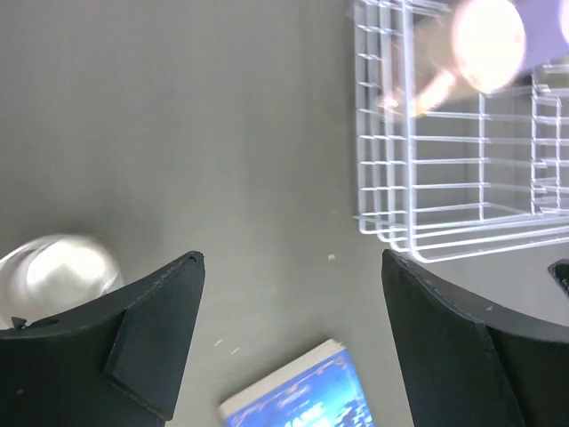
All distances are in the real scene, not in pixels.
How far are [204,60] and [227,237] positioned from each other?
17.6cm

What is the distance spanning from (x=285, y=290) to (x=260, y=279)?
0.106 feet

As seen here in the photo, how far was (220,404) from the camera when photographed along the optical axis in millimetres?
362

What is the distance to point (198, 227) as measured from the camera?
13.57 inches

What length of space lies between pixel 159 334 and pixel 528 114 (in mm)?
615

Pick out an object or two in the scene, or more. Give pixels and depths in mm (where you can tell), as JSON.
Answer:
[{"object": "clear glass", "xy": [58, 267]}, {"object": "paperback", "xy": [298, 405], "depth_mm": 366}]

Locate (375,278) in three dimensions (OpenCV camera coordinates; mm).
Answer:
(107, 80, 431)

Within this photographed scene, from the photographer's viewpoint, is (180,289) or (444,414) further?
(180,289)

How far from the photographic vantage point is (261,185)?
1.205 ft

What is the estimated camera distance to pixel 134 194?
32.0 centimetres

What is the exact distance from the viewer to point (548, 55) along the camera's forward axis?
342 mm

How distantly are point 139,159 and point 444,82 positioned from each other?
0.28 m

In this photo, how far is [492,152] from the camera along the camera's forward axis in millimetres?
500

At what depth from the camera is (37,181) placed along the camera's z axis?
29.0cm

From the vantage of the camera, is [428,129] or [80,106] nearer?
[80,106]

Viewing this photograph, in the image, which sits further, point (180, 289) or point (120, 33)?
point (120, 33)

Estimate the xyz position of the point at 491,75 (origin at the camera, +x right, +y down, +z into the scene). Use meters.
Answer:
(0.177, -0.122, 0.301)

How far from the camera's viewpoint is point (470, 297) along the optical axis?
92 millimetres
